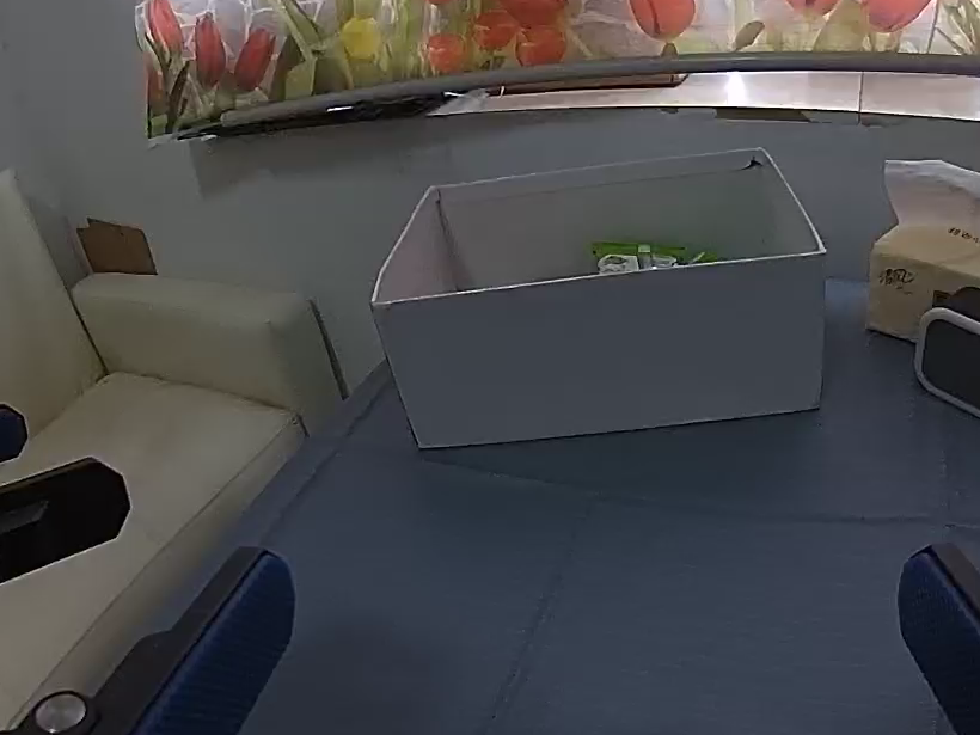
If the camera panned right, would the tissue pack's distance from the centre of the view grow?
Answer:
no
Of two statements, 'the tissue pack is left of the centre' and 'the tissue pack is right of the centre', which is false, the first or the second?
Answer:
the first
